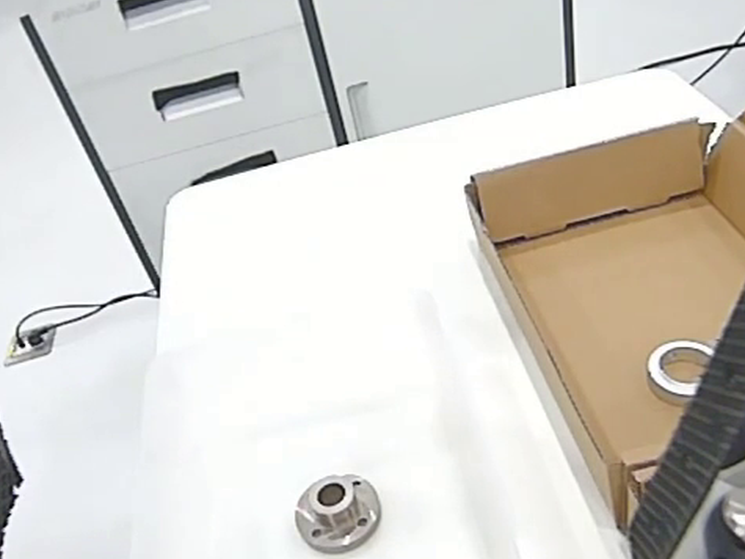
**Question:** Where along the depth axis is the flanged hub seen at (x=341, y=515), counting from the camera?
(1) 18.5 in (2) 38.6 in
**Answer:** (1)

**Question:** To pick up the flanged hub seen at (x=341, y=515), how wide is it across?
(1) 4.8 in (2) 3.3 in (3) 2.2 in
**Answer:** (3)

